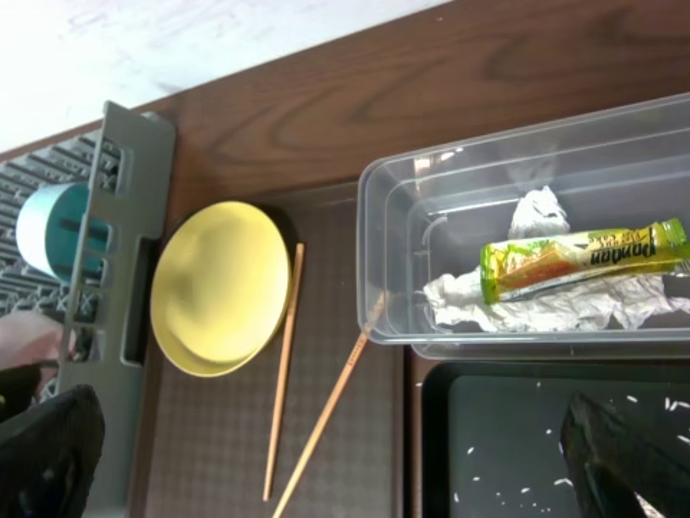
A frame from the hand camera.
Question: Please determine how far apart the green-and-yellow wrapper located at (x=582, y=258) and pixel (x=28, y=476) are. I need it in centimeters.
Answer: Roughly 34cm

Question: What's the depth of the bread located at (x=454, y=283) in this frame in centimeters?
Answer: Can't see any bread

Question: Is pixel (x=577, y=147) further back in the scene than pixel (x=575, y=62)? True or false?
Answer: False

